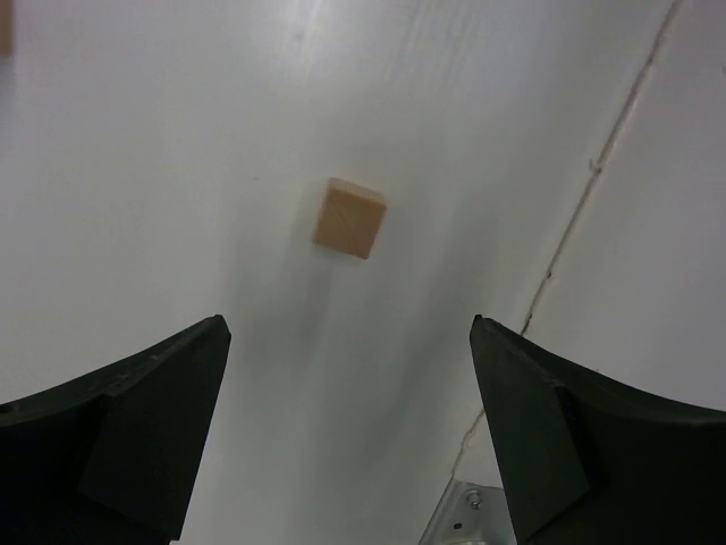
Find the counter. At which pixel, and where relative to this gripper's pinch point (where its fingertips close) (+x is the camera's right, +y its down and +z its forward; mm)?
[170,136], offset (-93, -87, 74)

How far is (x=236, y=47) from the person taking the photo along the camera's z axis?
0.21 meters

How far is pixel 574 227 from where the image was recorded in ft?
0.81

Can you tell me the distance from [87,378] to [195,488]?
0.26 m

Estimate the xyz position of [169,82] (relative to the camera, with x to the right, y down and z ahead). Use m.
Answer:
(-0.096, -0.093, 0.214)

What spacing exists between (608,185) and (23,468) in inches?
10.39

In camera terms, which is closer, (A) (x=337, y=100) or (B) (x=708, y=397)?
(A) (x=337, y=100)

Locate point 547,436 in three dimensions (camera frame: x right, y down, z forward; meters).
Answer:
(0.036, 0.033, 0.089)

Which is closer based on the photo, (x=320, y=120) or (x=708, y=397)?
(x=320, y=120)

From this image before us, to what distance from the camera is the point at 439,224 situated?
0.25 metres

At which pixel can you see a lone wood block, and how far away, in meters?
(349, 218), 0.215 meters

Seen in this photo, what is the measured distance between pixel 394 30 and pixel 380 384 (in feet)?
0.66

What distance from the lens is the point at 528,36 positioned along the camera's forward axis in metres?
0.21

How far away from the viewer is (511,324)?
27.3 cm

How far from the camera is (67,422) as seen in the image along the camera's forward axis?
7.1 cm

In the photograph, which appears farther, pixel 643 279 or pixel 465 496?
pixel 465 496

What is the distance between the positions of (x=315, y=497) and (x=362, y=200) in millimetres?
224

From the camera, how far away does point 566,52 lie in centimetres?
21.9

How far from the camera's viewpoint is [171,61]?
0.693ft
